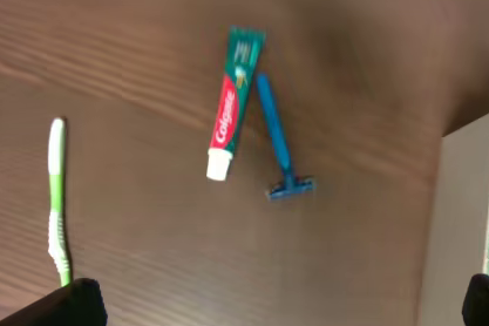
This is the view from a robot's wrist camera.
Relative to my fingertips, how far to the side is the green toothbrush near (59, 203) in millimetres? A rough figure will do. Number only. Positive means right. -> -183
How far must I translate sideways so my jaws align with the blue razor near (278, 142) in millimetres? A rough figure will do. Number only. Count right as positive. -> 3
In this picture, the toothpaste tube near (225, 102) is left of the gripper or right? -> left
How far ahead of the fingertips is the blue razor near (278, 142), measured along the gripper's pointing direction in millimetres? A rough figure will do. Number only. -> 230
How deep is the toothpaste tube near (225, 102) relative to the fingertips, in the gripper's pointing direction in millimetres? A rough figure will do. Number only. -> 246
If we only count the gripper's forward direction, how far is the green toothbrush near (59, 203) from the fingertips in millimetres? A rough figure will do. Number only. -> 201
